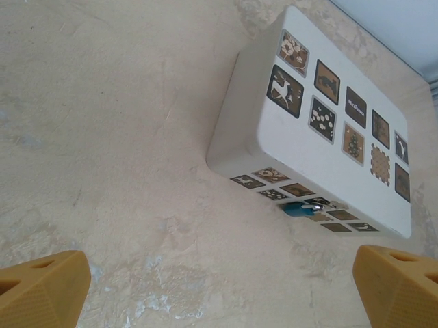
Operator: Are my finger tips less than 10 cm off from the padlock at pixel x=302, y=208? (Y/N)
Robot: N
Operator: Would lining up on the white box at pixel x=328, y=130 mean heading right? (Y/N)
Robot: Y
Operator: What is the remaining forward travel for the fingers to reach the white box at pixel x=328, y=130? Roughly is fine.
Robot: Approx. 0.18 m.
